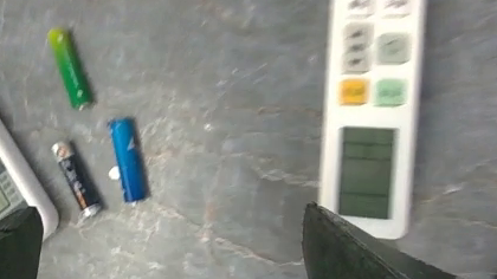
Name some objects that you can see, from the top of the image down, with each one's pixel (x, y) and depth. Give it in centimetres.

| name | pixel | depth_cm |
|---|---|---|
| green battery | [76, 84] | 26.4 |
| blue battery | [128, 156] | 25.6 |
| black battery | [84, 190] | 26.4 |

